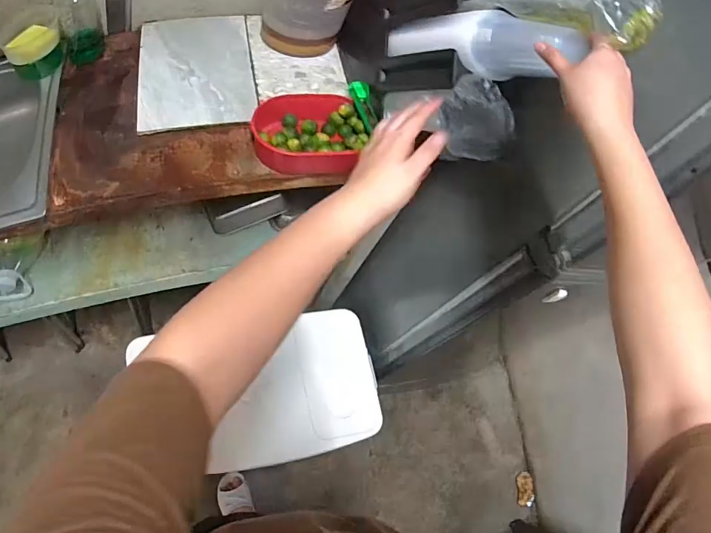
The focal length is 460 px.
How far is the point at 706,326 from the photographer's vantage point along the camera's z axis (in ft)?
0.86

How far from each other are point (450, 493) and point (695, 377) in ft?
4.85

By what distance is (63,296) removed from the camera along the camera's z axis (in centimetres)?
84.8

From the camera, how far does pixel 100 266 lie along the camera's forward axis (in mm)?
903

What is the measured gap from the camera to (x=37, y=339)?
4.181ft

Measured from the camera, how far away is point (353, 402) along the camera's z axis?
1.09 m

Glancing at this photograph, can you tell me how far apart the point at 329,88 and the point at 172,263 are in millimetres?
501

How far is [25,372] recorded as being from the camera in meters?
1.28

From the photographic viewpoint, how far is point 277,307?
1.240 ft

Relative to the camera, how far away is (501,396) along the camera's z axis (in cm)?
172.3

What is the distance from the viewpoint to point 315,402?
3.508 ft

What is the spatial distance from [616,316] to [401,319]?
80.9 centimetres

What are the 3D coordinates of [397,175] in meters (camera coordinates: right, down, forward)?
(0.040, -0.088, 0.429)

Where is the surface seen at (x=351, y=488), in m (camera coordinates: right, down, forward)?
(-0.010, 0.740, 1.401)

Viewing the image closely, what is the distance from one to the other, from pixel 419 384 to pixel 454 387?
147 millimetres

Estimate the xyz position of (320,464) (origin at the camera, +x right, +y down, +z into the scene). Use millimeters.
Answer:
(-114, 640, 1377)

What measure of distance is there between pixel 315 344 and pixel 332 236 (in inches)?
29.58
